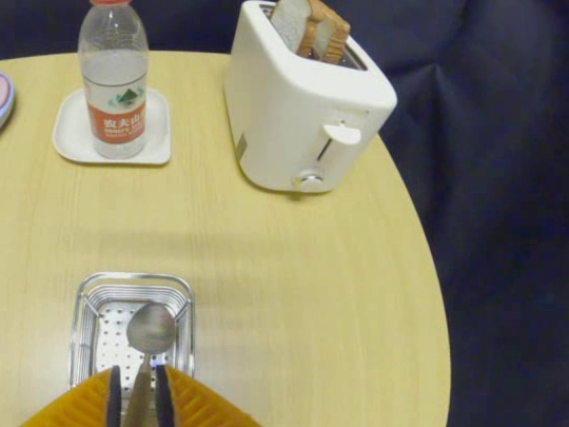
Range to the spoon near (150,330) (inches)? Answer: roughly 8.9 inches
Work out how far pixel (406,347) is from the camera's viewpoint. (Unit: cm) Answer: roughly 35.7 centimeters
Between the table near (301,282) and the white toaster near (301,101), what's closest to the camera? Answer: the white toaster
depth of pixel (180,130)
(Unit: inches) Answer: roughly 15.8 inches
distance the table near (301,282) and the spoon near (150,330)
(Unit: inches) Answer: roughly 6.6 inches
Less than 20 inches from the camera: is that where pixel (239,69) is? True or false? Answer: true
